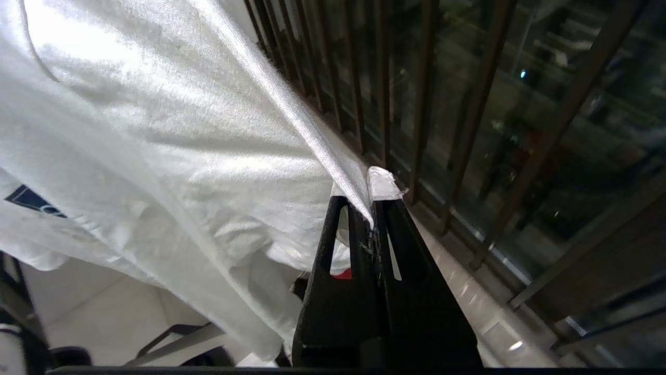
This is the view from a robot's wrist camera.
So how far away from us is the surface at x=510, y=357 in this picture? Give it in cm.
~82.8 cm.

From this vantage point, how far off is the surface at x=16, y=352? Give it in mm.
~446 mm.

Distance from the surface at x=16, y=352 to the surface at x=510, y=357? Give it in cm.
~96.5 cm.

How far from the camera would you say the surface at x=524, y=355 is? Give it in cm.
~81.5 cm.

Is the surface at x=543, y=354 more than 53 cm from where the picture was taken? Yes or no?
Yes.

